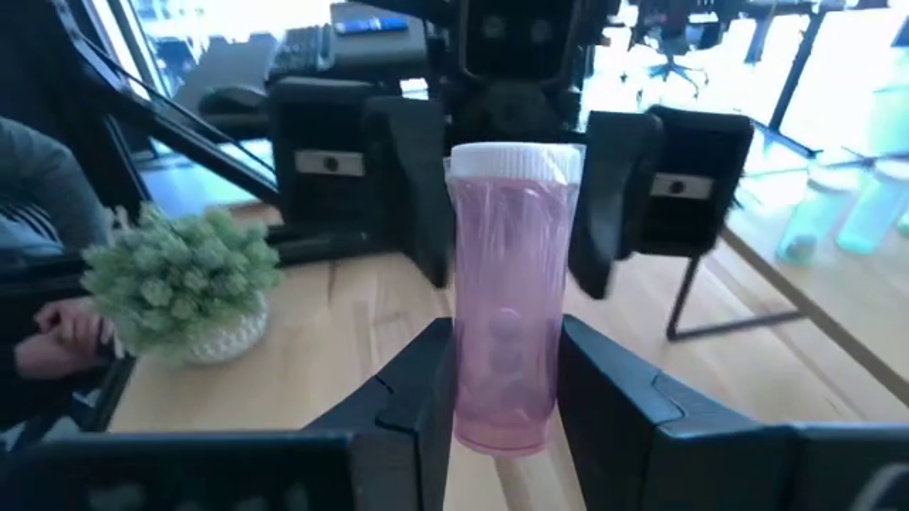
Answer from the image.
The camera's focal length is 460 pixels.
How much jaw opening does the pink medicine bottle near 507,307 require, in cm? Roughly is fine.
roughly 2 cm

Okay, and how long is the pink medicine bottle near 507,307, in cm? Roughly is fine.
close to 6 cm

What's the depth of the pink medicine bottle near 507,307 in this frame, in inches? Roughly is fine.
4 in.

